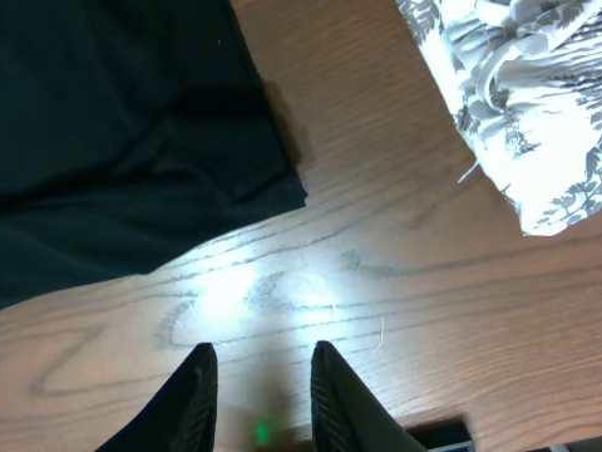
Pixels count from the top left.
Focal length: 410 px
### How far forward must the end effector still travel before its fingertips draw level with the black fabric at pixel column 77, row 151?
20.2 cm

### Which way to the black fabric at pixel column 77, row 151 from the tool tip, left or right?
left

